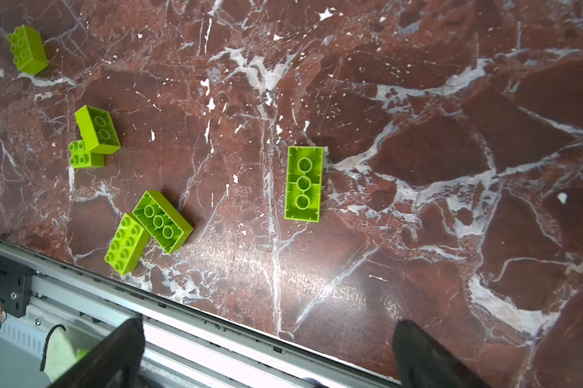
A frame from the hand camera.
Q: With the camera's leftward direction counted as positive, is the sideways correction the gripper needs to line up with the green brick located at column 95, row 124 positive or negative?
A: positive
Q: Which way should the camera turn, right or left, for the green brick located at column 95, row 124 to still be visible after whatever is at the centre of the current view has left the frame?
A: left
Q: Numbering the items starting from the image's left edge, which gets number 1, the long green lego located at column 305, row 161 or the lime green lego located at column 155, row 213?
A: the lime green lego
Q: Along the camera's left-right direction, which way would the long green lego located at column 305, row 161 have to move to get closer to the lime green lego located at column 155, row 213: right or left?
A: left
